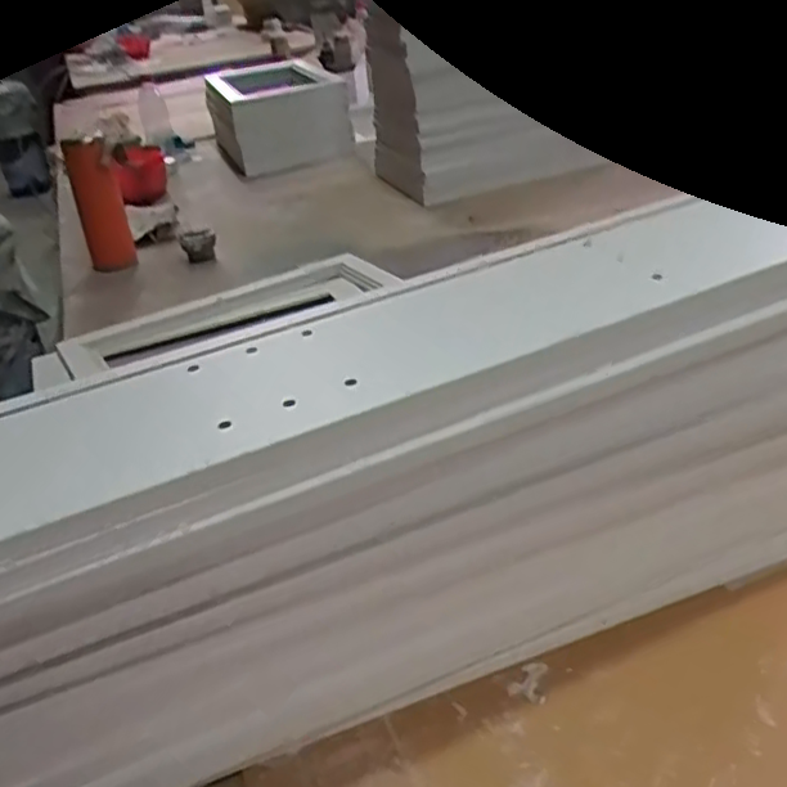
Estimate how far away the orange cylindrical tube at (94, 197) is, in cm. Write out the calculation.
Opposite edges: (82, 139), (118, 270)
Physical size ≈ 22.3 cm
Size in the image = √((118 − 82)² + (270 − 139)²) = 136 px
Focal length ≈ 790 px
Depth = focal length × physical size ÷ size in the image = 790 × 22.3 ÷ 136 = 129.5 cm
